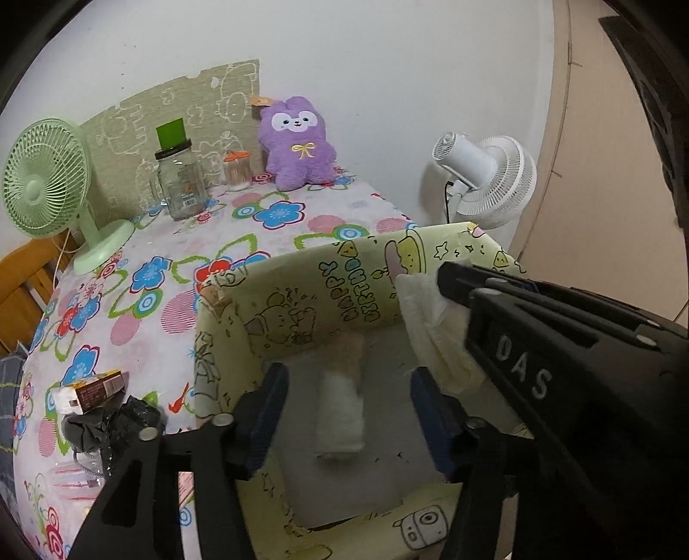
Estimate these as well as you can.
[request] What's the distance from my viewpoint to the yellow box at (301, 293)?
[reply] 163 mm
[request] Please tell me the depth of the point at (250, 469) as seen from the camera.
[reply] 61 mm
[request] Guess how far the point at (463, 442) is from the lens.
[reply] 68 mm
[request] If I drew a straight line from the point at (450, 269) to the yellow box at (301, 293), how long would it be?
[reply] 89 mm
